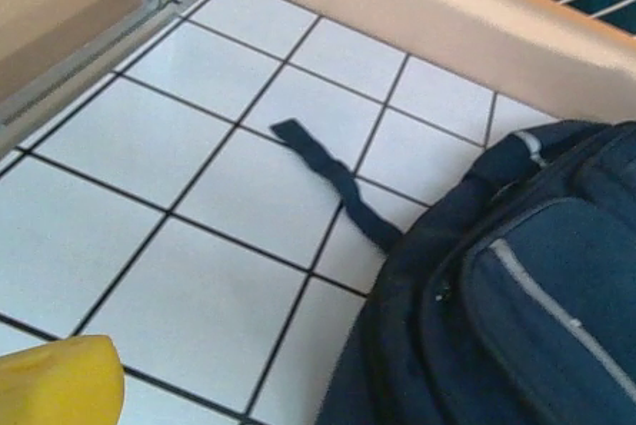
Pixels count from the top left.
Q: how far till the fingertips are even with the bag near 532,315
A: Approximately 15.3 cm.
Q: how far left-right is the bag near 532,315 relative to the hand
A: Right: 6.9 cm.
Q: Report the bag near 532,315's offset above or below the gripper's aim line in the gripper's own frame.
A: Down: 12.5 cm.
